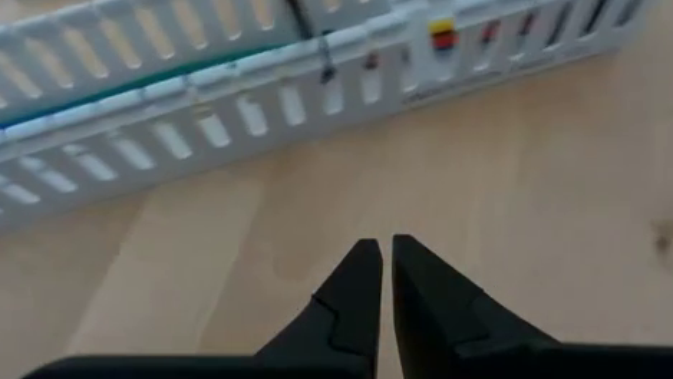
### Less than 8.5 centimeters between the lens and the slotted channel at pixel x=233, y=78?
No

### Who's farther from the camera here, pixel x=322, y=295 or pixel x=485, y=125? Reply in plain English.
When pixel x=322, y=295 and pixel x=485, y=125 are compared by camera distance, the farther is pixel x=485, y=125.

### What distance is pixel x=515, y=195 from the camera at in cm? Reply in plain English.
From the lens, pixel x=515, y=195 is about 14.9 centimeters away.

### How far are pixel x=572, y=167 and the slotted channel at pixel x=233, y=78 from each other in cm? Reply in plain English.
Measured in 3D, the distance from pixel x=572, y=167 to the slotted channel at pixel x=233, y=78 is 11.3 centimeters.

